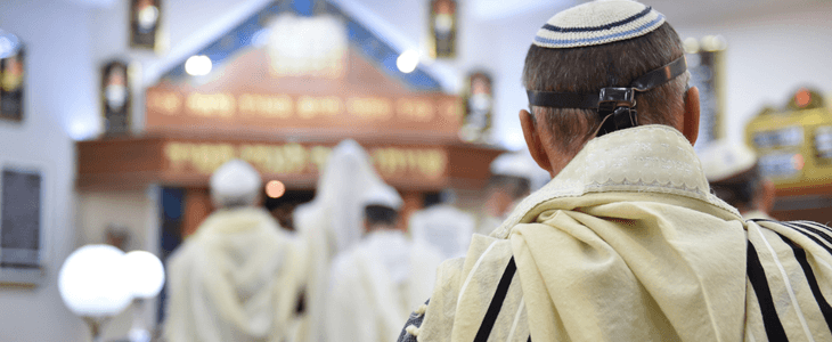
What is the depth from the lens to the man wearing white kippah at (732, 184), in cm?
307.4
